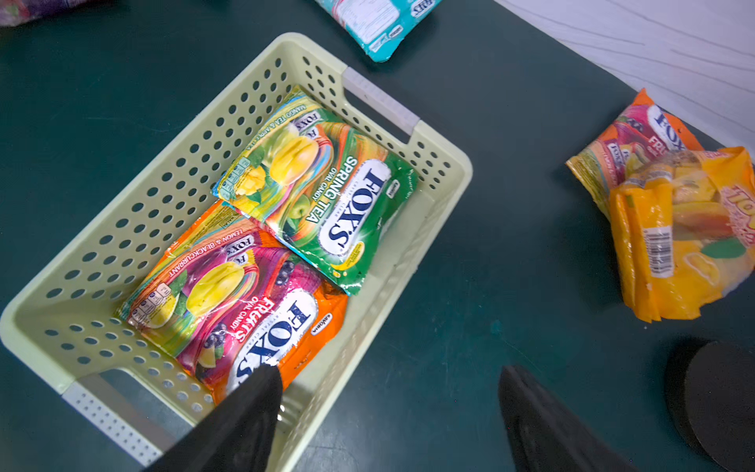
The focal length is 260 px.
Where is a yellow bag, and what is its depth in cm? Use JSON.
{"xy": [682, 205], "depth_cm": 27.9}
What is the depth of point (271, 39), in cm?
34.4
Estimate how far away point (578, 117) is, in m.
0.369
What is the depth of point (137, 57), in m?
0.317
